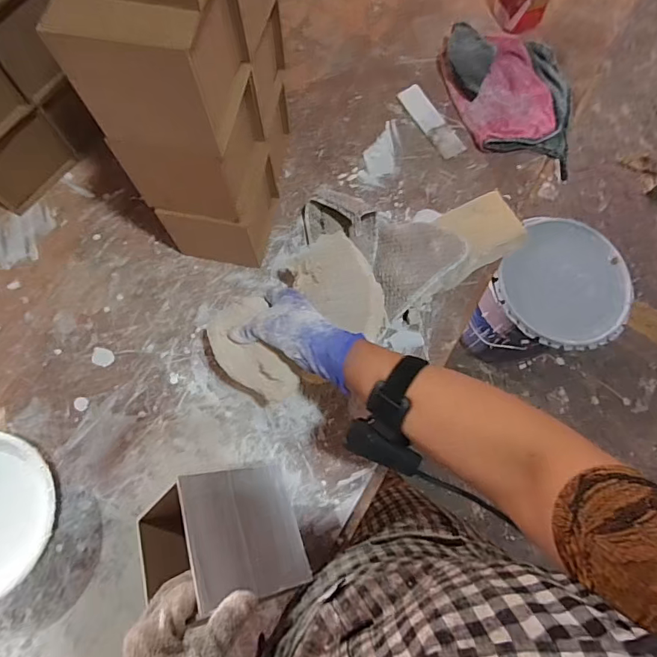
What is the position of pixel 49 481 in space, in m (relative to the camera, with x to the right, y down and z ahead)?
(-0.296, 0.162, 0.494)

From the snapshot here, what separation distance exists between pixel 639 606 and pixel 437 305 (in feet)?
1.392

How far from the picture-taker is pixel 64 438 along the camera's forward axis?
0.560 m

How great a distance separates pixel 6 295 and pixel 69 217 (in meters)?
0.132

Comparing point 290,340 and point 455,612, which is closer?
point 455,612

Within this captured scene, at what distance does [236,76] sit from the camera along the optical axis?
1.431 ft

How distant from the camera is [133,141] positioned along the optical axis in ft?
1.387

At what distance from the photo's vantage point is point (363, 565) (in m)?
0.394

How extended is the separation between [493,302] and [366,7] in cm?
63.2

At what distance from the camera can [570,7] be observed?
78.2cm

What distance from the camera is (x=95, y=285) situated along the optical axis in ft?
2.017

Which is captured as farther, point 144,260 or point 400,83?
point 400,83

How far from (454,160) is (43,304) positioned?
1.961 feet

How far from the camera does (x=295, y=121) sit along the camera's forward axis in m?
0.697

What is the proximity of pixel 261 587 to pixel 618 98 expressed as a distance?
187.6 centimetres

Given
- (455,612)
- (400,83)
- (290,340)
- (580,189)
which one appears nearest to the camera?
(455,612)

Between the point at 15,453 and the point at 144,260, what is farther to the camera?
the point at 144,260

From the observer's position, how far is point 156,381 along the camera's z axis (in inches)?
22.87

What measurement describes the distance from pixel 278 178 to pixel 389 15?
1.140ft

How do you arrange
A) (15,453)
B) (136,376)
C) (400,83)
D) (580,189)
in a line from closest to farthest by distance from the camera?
(15,453), (136,376), (400,83), (580,189)

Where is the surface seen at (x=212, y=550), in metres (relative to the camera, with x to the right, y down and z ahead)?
(-0.096, 0.183, 0.385)

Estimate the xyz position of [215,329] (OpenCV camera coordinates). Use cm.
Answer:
(-12.1, 0.1, 49.9)

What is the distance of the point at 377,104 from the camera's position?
0.706 m
